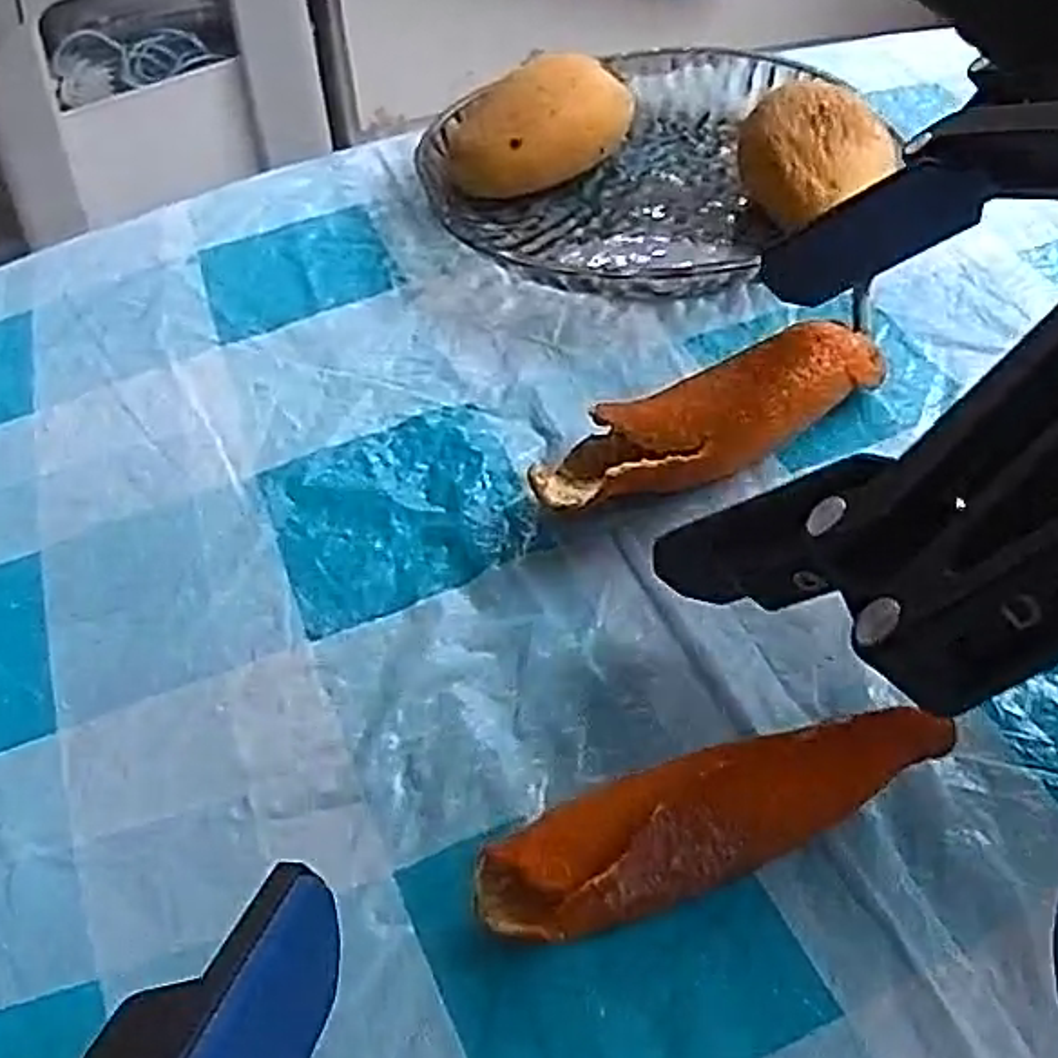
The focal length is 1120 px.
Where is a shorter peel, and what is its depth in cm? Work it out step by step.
Pixel: (696, 825)
Endpoints: (476, 906), (956, 726)
Size in pixels = sqrt((956 - 476)**2 + (906 - 726)**2) = 513 px
Actual size ~ 7.9 cm
Distance = focal length * actual size / size in pixels = 1120 * 7.9 / 513 = 17.2 cm
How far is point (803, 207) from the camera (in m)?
0.29
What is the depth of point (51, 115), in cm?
91.2
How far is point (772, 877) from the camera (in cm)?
17.6
